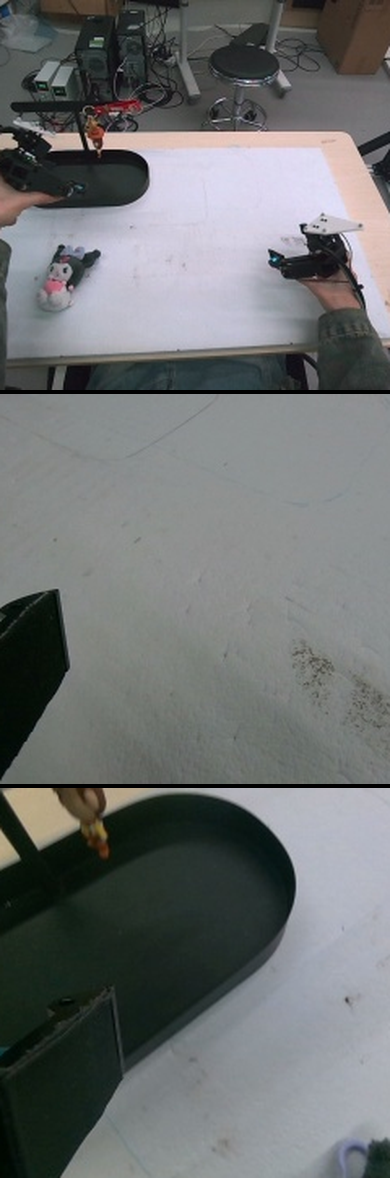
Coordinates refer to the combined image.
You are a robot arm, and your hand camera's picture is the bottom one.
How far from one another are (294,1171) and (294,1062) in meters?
0.066

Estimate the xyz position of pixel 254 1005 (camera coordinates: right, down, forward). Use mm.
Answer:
(41, 15, 263)

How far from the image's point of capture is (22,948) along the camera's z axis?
28.8 cm

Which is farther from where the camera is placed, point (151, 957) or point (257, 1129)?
point (151, 957)

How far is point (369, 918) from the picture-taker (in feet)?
0.923

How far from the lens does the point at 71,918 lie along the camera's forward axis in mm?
295

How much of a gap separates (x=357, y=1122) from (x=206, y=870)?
0.213m

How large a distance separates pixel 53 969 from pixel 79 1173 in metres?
0.130

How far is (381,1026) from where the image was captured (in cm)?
25.1

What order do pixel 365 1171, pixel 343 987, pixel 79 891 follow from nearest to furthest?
1. pixel 365 1171
2. pixel 343 987
3. pixel 79 891

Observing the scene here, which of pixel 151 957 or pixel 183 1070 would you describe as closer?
pixel 183 1070

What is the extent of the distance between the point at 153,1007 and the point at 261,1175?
0.413 feet

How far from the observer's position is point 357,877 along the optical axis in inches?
11.65

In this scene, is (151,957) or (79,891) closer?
(151,957)

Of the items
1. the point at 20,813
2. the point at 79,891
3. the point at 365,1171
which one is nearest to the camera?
the point at 365,1171

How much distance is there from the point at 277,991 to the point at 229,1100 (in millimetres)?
81

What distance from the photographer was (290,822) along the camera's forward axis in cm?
31.9

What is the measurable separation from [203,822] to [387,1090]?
0.813 ft

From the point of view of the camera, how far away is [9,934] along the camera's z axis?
0.293 metres

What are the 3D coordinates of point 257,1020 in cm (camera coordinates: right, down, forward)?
(4.3, 2.6, 25.9)

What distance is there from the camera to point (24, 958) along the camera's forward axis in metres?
0.285

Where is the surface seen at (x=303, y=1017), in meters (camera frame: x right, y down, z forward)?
(0.075, 0.024, 0.257)

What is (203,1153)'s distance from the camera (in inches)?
9.15
